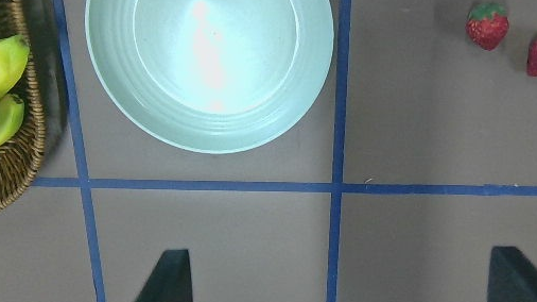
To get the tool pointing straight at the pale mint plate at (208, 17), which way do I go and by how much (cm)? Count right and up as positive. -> -9.6, +8.3
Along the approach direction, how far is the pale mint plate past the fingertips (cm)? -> 27.1
